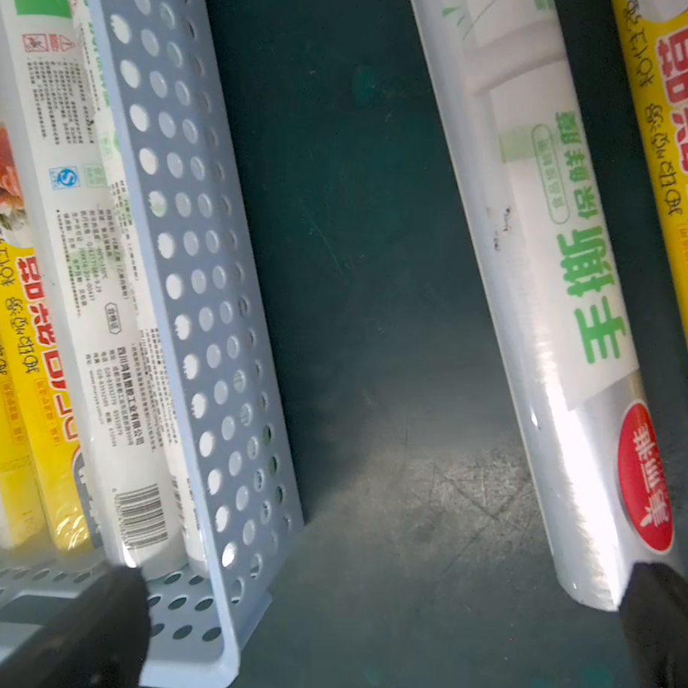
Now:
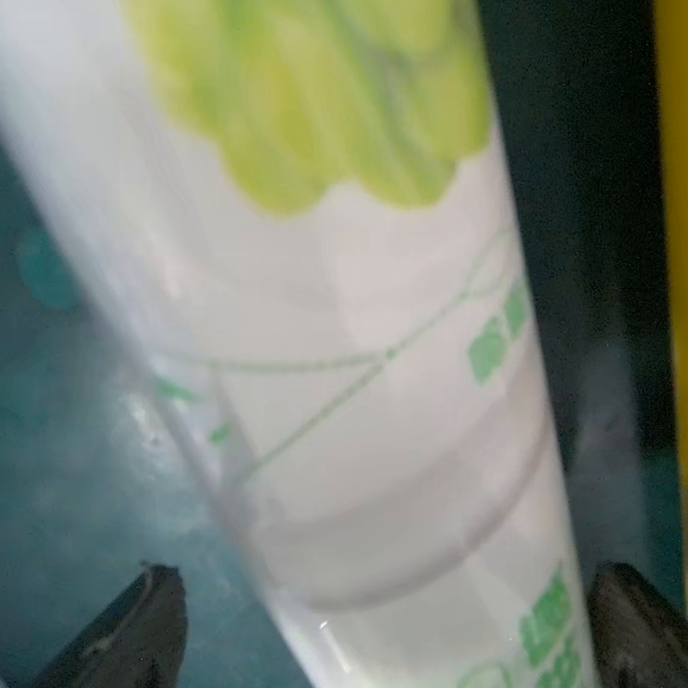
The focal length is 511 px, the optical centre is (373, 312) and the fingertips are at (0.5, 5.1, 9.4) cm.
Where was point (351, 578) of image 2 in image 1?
[493, 73]
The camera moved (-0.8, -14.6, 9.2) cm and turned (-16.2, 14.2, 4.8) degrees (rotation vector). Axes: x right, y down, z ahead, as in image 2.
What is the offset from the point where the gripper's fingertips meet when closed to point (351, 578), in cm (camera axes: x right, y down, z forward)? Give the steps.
In image 1: (493, 73)
Lens distortion: small, but non-square pixels can throw off triangulation
Estimated depth ≈ 5.5 cm
Right of the camera ≈ -0.2 cm
Down from the camera ≈ 2.7 cm
From the fingertips = (right, down, depth) - fingertips = (-0.2, 2.7, 5.5) - (0.5, 5.1, 9.4) = (-0.7, -2.4, -3.9) cm
Is that point where the fingertips would close? no
